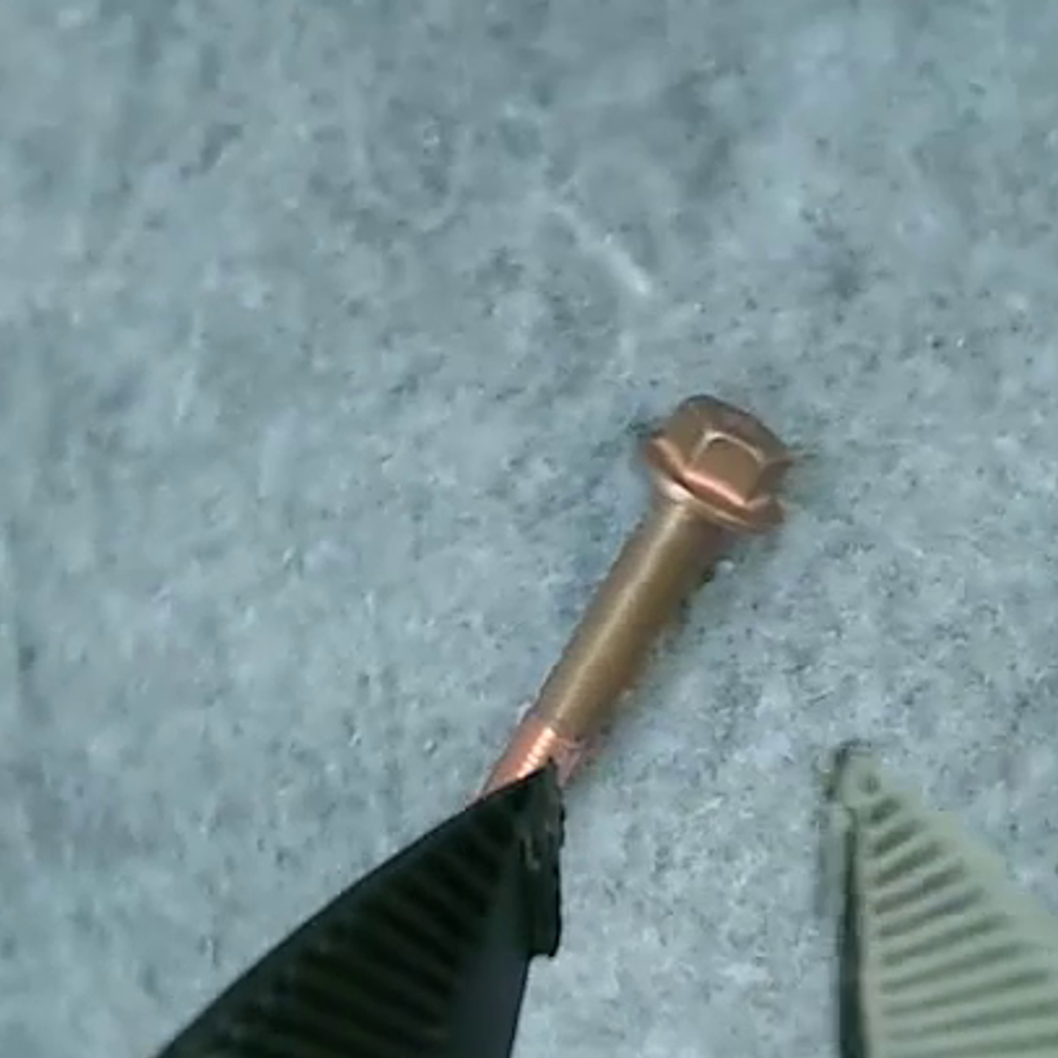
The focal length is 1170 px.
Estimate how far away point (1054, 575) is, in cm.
16.6
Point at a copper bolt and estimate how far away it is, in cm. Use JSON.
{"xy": [648, 583], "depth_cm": 15.8}
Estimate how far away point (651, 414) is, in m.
0.15
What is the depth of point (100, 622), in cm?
16.0
